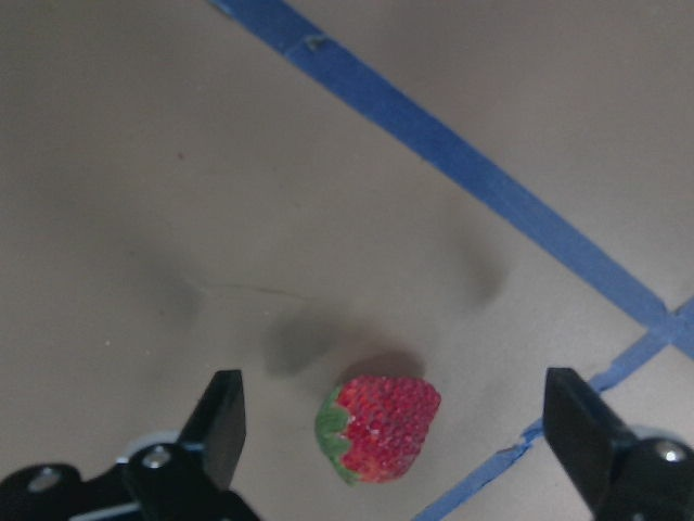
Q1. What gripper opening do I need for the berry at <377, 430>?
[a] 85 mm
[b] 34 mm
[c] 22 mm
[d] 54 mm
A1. [b] 34 mm

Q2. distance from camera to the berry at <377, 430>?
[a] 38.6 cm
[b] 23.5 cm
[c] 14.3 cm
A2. [c] 14.3 cm

